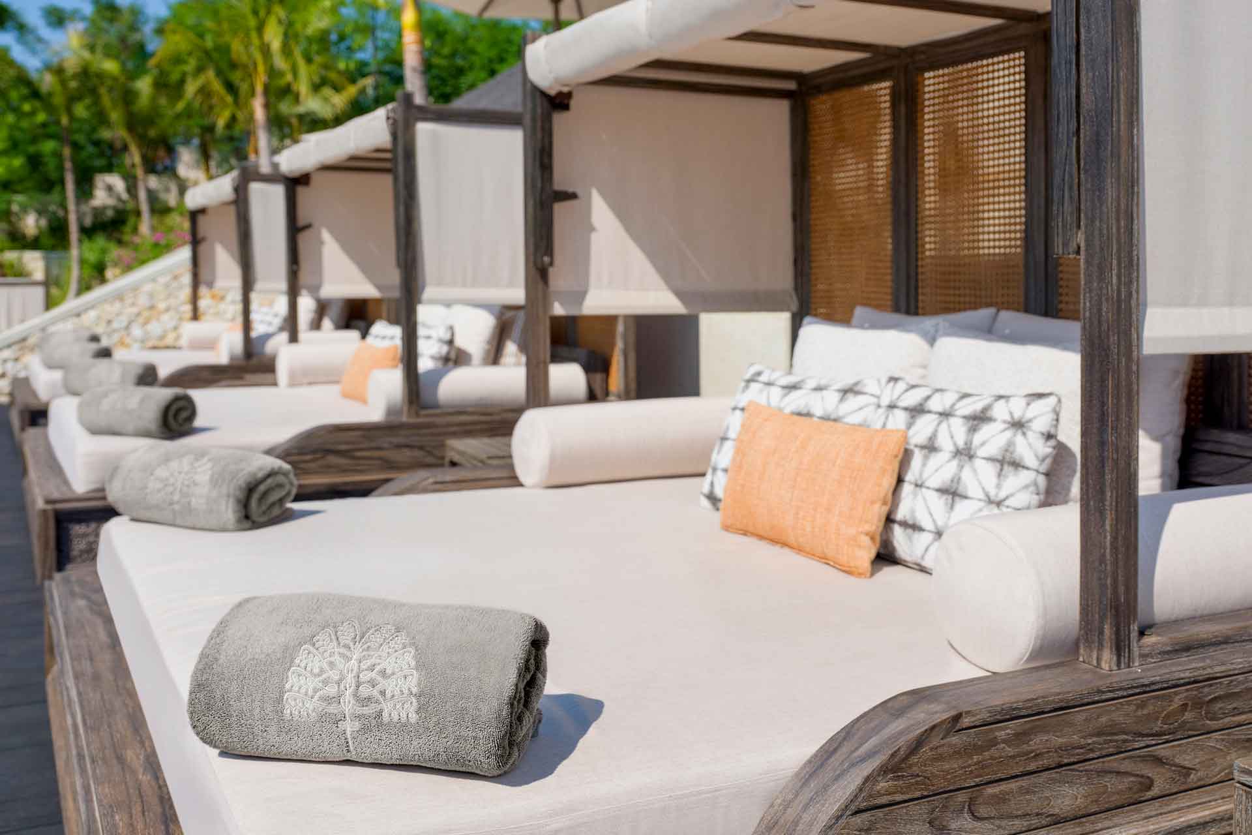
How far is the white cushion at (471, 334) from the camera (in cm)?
642.2
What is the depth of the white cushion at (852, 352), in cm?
333.4
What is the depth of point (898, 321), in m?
3.37
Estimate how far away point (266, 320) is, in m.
10.37
